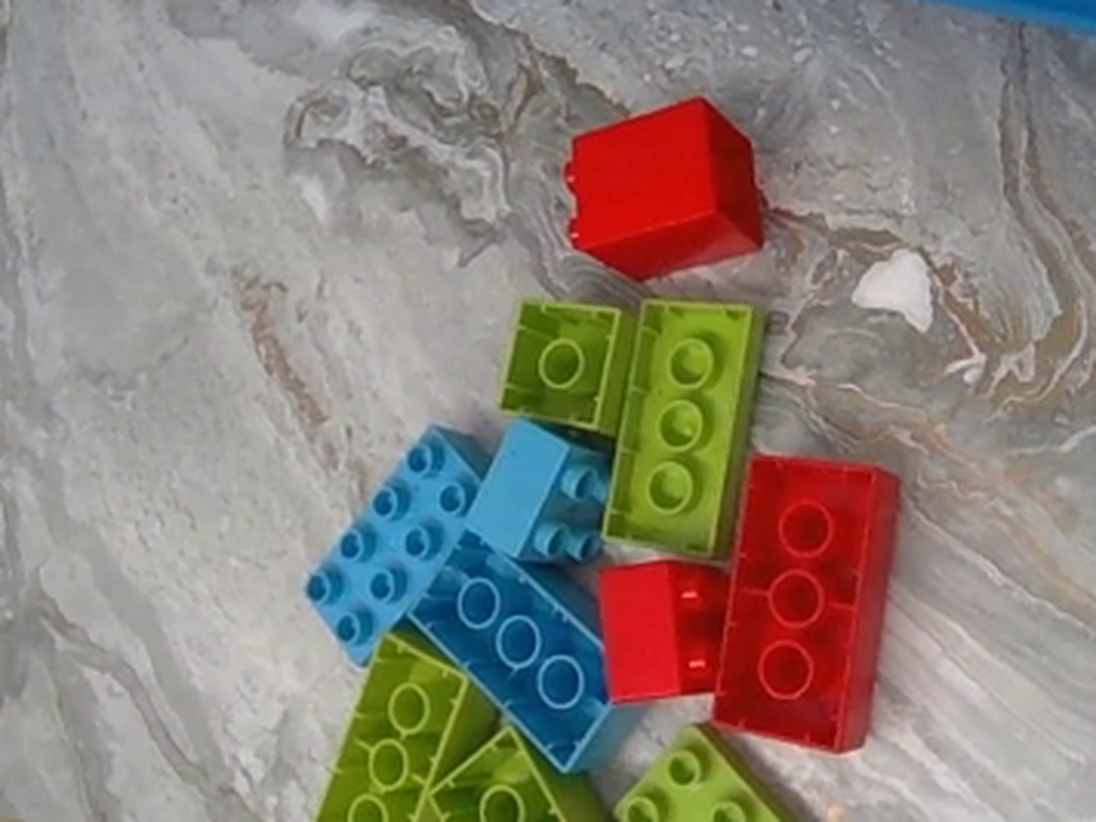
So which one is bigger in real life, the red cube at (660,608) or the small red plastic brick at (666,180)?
small red plastic brick
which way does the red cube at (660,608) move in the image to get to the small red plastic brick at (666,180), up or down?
up
